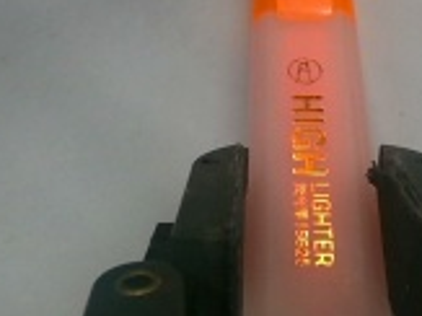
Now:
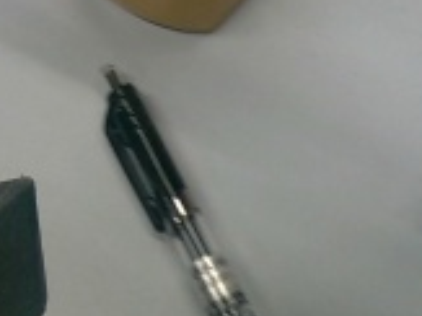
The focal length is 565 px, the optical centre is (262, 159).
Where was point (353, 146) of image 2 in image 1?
out of view
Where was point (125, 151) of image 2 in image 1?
out of view
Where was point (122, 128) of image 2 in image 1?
out of view
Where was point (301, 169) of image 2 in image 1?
out of view
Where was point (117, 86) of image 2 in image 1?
out of view
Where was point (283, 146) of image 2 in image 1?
out of view
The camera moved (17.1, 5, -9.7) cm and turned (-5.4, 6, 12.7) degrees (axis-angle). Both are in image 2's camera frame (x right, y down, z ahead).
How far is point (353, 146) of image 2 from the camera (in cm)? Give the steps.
Match in image 1: out of view, so can't triangulate
Depth by eye ≈ 18.2 cm
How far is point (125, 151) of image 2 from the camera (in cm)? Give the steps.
Match in image 1: out of view, so can't triangulate
Depth by eye ≈ 17.7 cm
